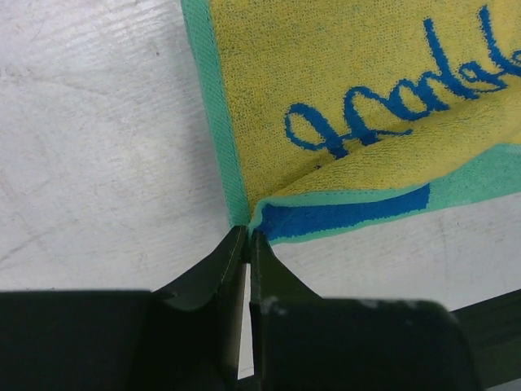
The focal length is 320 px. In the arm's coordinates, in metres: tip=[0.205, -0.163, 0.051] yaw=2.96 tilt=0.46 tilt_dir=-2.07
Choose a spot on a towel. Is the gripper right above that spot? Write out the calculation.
Towel: pixel (359, 113)
Going straight down, the gripper lands at: (242, 207)
Offset right in the picture ≈ 0.061 m
Offset up in the picture ≈ 0.049 m
Picture right, in the arm's axes = (cos(yaw), sin(yaw)) = (cos(2.96), sin(2.96)) = (-0.984, 0.181)
Picture up, in the arm's axes = (-sin(yaw), cos(yaw)) = (-0.181, -0.984)
Move = offset right × picture right + offset up × picture up = 0.061 × (-0.984, 0.181) + 0.049 × (-0.181, -0.984) = (-0.069, -0.037) m
Goal = tip + move = (0.205, -0.163) + (-0.069, -0.037) = (0.136, -0.200) m
Distance to move = √((-0.069)² + (-0.037)²) = 0.078 m
Lined up (within 0.02 m)? 0.078 ≥ 0.02, so no
